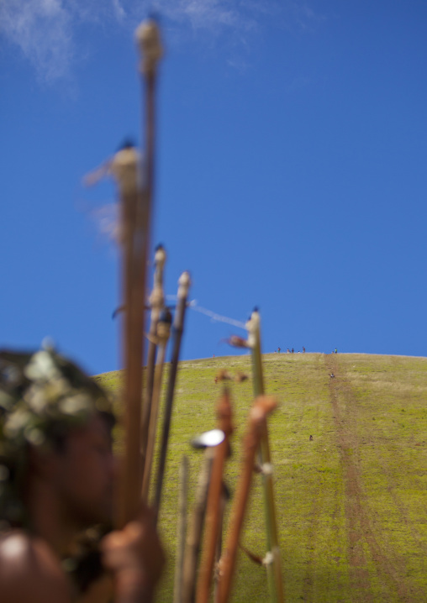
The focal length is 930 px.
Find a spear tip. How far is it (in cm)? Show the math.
Pixel: (149, 45)
Opposite edges: (148, 18), (150, 73)
Apparent span = √((150 − 148)² + (73 − 18)²) = 55 px
Physical span ≈ 8.9 cm
Distance = focal length × physical span / apparent span = 930 × 8.9 / 55 = 150.5 cm
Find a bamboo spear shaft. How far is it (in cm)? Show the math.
Pixel: (132, 314)
Opposite edges: (129, 143), (132, 516)
Apparent span = √((132 − 129)² + (516 − 143)²) = 373 px
Physical span ≈ 58.8 cm
Distance = focal length × physical span / apparent span = 930 × 58.8 / 373 = 146.6 cm
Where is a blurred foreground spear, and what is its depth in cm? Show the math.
Pixel: (138, 280)
Opposite edges: (121, 524), (150, 20)
Apparent span = √((150 − 121)² + (524 − 20)²) = 505 px
Physical span ≈ 79.7 cm
Distance = focal length × physical span / apparent span = 930 × 79.7 / 505 = 146.8 cm
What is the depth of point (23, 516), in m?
1.81
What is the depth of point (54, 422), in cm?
179.6
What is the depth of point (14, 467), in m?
1.83
